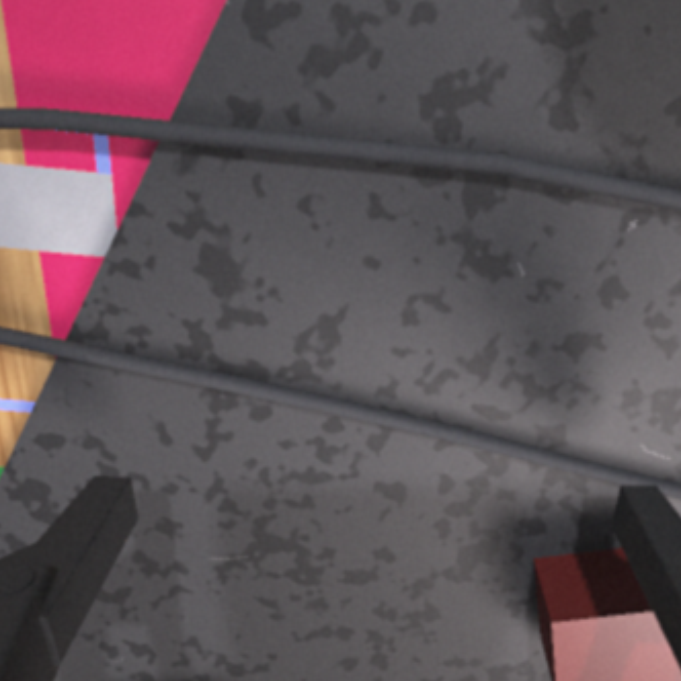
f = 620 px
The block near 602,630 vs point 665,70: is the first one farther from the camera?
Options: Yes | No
Yes
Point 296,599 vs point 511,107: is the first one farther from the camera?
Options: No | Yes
Yes
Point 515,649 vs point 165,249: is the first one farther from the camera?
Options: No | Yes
Yes
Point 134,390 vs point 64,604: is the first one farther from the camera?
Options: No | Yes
Yes
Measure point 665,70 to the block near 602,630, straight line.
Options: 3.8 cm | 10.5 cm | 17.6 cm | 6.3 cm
10.5 cm
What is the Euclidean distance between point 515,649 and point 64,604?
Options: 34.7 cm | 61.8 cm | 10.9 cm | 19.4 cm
10.9 cm
